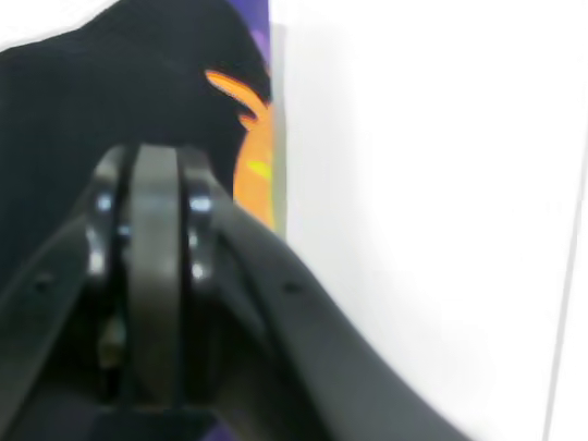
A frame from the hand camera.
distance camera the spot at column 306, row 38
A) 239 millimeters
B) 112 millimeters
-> A
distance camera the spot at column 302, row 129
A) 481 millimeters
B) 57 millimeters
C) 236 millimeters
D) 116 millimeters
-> C
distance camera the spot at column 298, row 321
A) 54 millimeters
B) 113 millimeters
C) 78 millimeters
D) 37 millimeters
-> C
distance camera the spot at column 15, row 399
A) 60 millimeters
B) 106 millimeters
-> A
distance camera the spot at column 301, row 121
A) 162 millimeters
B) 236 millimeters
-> B
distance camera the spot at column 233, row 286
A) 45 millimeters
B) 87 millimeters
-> B
